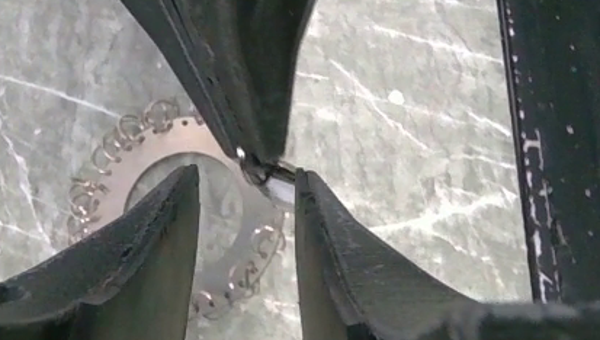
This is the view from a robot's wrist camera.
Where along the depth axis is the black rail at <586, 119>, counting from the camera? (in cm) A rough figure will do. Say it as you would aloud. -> forty centimetres
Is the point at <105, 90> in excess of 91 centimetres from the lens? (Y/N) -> N
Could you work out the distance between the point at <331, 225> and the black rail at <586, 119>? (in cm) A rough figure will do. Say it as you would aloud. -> thirty-four centimetres
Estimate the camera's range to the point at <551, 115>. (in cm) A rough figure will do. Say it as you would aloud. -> forty-one centimetres
